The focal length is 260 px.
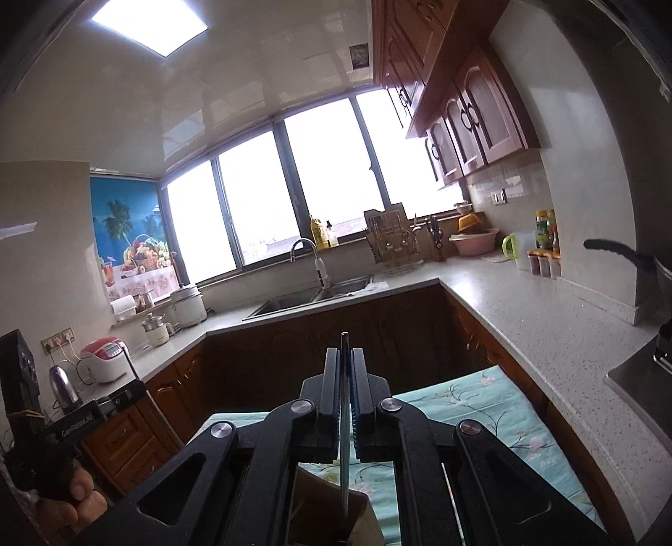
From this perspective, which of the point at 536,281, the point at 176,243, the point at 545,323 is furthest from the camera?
the point at 176,243

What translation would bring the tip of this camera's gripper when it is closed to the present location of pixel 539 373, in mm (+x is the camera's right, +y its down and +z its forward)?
(371, 122, 231)

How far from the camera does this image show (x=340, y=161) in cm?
185.2

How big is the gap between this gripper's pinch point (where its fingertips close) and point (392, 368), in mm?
1346

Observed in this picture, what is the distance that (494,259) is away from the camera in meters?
1.206

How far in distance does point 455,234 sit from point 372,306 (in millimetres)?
774

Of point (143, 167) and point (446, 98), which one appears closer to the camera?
point (446, 98)

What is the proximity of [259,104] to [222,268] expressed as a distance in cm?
143.6

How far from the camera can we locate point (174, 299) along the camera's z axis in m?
1.717

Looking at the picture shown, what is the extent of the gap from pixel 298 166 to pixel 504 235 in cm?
159.9

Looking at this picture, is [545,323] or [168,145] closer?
[545,323]

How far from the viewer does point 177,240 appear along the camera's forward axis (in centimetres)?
212.8

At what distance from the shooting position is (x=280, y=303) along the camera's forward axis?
1739mm

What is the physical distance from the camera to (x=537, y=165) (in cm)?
81.0

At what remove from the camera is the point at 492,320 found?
2.081 ft

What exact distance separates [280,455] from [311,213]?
6.632 ft

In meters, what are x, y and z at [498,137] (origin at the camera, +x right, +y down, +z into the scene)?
(0.560, -0.537, 0.677)

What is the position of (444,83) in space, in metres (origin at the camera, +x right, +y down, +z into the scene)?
(0.445, -0.884, 0.789)

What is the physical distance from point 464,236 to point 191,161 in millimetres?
2381

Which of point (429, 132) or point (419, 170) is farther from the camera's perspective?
point (419, 170)

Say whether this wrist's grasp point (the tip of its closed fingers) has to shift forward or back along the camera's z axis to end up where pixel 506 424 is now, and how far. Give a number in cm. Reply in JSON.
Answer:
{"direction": "forward", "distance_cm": 21.0}

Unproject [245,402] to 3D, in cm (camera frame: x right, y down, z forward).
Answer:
(-65.5, 77.6, 156.5)

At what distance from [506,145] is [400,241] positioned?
96.7 cm

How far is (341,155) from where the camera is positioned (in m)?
1.838

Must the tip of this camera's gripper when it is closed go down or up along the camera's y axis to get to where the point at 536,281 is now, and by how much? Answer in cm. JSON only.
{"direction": "up", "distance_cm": 6.1}

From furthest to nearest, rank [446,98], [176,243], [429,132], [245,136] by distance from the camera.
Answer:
[176,243] → [245,136] → [429,132] → [446,98]

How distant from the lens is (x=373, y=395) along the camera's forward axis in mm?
85
